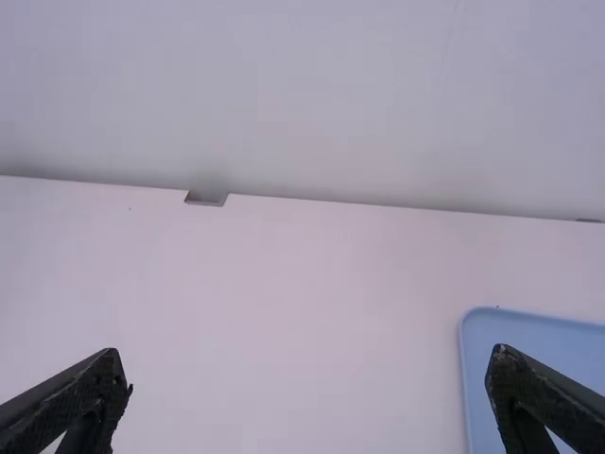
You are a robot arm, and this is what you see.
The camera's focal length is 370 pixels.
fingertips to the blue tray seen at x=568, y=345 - 42.9 centimeters
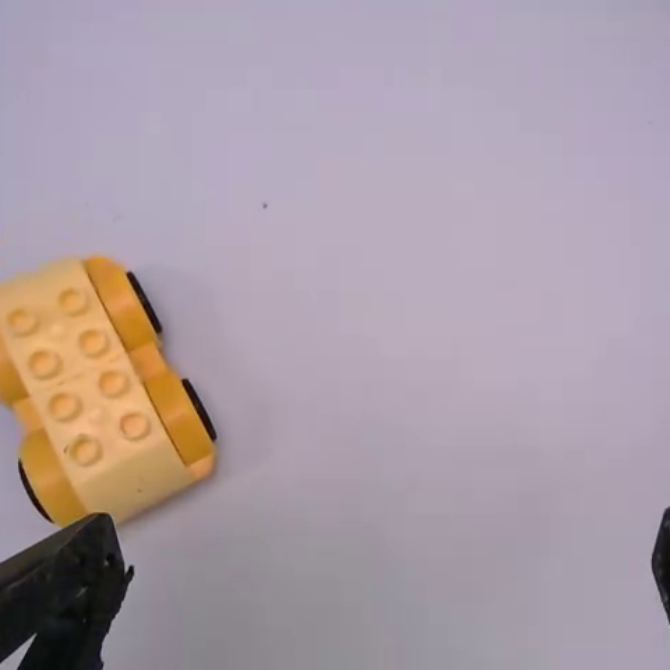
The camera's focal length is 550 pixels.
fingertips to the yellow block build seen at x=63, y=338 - 14.0 centimeters
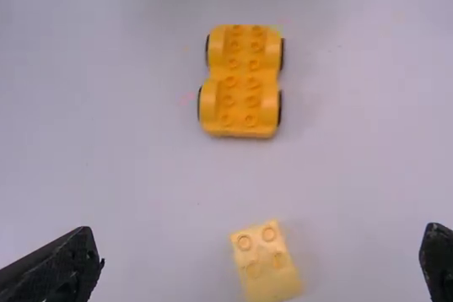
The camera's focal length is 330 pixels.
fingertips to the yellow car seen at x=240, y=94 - 15.9 centimeters
